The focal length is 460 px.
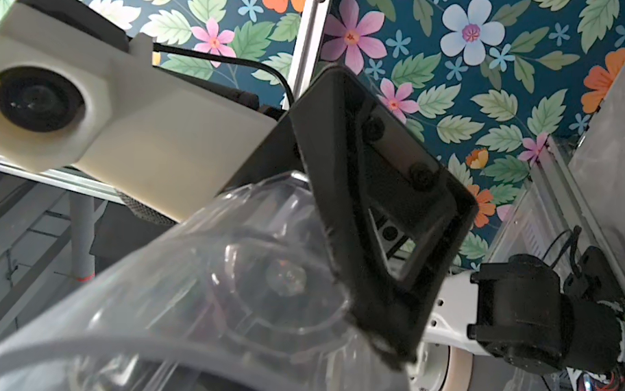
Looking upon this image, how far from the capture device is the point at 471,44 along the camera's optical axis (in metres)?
0.603

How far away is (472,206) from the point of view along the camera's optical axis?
0.144 meters

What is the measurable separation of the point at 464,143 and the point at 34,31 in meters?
0.630

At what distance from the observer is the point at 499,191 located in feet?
2.362

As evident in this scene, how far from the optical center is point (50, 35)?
145 mm

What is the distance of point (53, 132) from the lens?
0.525 feet

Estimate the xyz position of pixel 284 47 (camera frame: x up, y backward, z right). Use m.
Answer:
(0.197, -0.656, -0.033)

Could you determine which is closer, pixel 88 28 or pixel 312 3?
pixel 88 28

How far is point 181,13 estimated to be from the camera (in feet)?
2.161

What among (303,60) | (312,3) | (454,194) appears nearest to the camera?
(454,194)

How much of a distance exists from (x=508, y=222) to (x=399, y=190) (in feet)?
2.143

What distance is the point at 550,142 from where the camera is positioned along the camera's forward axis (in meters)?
0.643

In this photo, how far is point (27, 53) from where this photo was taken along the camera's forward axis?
0.143m

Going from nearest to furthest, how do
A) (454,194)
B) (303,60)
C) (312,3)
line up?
(454,194)
(312,3)
(303,60)

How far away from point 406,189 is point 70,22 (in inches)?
4.42

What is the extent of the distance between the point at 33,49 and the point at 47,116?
21 millimetres

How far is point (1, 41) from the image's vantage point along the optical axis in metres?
0.141

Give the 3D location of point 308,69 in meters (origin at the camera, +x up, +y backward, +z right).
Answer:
(0.165, -0.639, 0.001)

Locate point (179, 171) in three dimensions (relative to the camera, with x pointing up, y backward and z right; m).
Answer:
(0.010, -0.188, -0.048)

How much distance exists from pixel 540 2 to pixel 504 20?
0.051 meters

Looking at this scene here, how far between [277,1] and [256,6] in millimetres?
30
